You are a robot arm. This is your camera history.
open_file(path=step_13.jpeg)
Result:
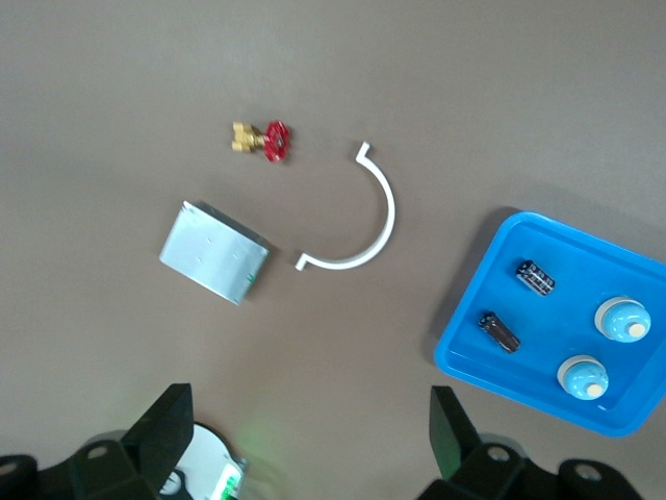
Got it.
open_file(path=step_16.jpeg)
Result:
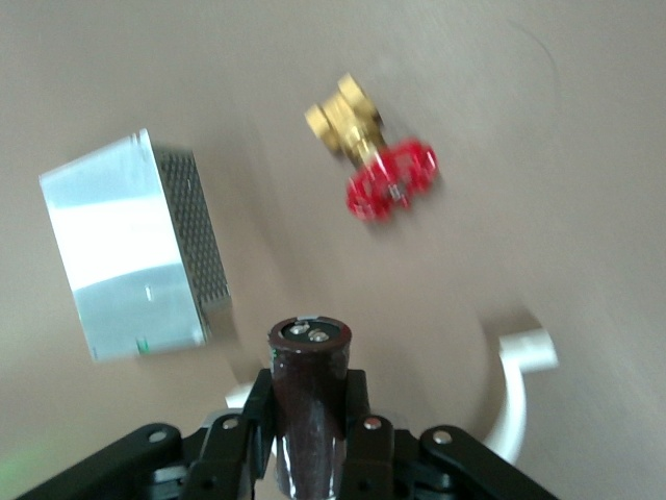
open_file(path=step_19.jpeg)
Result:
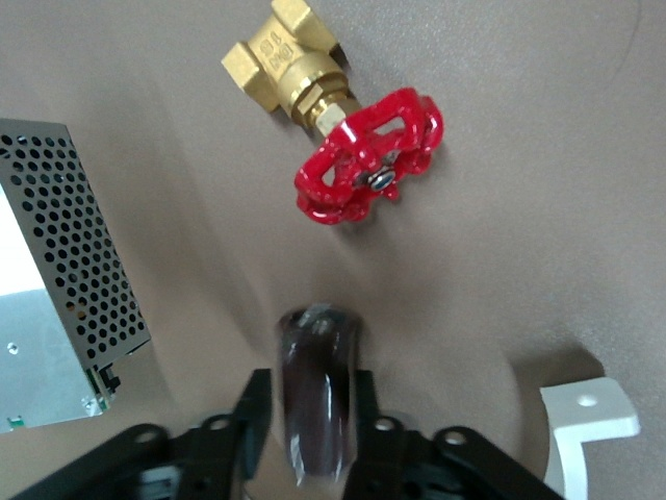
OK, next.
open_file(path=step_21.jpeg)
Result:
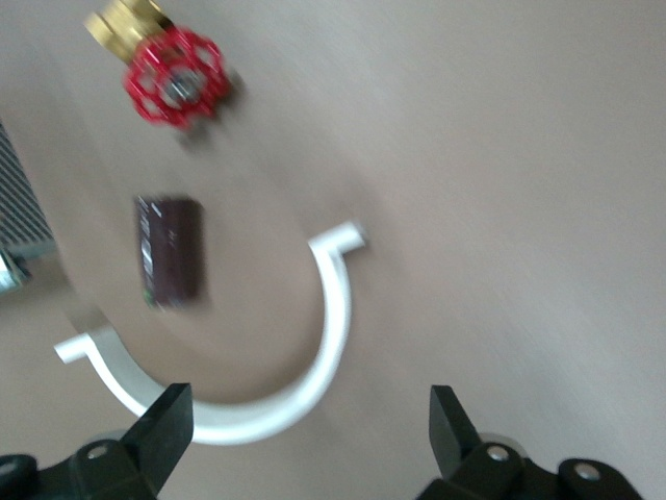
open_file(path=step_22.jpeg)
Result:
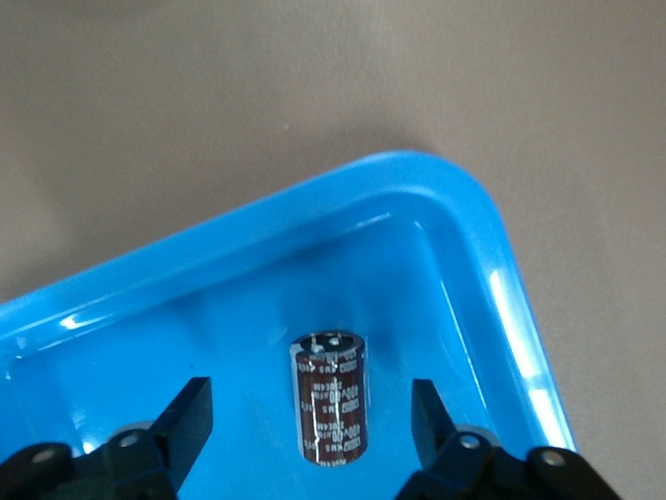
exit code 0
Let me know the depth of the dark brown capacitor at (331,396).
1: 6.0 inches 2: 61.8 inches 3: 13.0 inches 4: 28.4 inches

1

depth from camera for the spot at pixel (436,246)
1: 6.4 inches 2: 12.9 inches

1

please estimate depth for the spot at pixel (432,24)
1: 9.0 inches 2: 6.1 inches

2

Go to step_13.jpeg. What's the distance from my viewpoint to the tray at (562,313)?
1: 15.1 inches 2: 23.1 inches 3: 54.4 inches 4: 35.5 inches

2

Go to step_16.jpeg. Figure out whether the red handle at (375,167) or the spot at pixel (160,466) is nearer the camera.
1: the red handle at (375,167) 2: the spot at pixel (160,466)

2

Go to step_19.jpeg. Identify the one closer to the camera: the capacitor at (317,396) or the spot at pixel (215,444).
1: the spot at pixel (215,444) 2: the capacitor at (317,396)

1

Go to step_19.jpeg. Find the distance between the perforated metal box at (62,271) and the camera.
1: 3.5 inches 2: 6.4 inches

2

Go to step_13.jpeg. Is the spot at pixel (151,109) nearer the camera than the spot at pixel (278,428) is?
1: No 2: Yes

2

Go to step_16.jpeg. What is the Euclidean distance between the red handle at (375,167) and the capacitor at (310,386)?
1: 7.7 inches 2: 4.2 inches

2

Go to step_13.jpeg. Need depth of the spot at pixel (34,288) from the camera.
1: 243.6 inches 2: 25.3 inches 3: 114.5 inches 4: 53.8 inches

2

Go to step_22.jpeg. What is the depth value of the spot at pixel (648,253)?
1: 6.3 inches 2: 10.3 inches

1

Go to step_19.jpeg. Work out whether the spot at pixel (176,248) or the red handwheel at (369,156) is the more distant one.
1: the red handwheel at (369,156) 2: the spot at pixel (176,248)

2

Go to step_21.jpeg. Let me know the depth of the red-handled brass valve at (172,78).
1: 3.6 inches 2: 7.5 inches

2

